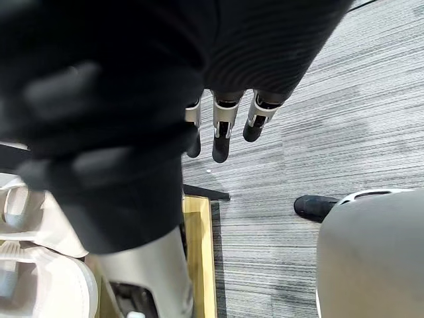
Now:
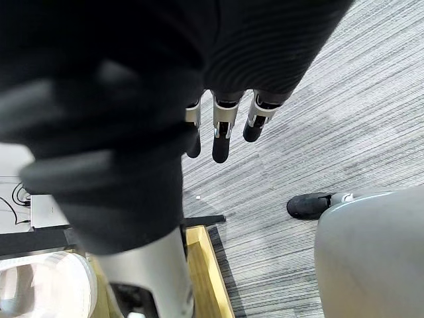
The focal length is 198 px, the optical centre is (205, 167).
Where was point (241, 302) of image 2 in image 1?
[223, 276]
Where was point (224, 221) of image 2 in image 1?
[228, 200]
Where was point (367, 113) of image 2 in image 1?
[408, 131]
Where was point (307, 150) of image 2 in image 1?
[333, 152]
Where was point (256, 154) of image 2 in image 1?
[279, 143]
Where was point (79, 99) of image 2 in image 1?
on the gripper
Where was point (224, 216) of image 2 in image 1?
[230, 196]
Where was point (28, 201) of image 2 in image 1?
hidden
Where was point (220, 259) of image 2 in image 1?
[215, 233]
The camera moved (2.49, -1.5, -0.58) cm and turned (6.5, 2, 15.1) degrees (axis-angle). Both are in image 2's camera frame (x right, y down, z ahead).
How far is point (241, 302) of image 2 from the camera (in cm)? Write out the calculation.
Match in image 1: (223, 276)
Lens distortion: small
With the camera's turn undone = (223, 276) rotated by (-6.5, -2, -15.1) degrees = (250, 298)
Disparity in x = 250 - 241 = 9 px, too small to triangulate
Depth ≈ 56.6 cm
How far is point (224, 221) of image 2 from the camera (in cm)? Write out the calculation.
Match in image 1: (228, 200)
Lens distortion: small
With the camera's turn undone = (228, 200) rotated by (-6.5, -2, -15.1) degrees = (232, 217)
Disparity in x = 232 - 224 = 8 px, too small to triangulate
Depth ≈ 62.2 cm
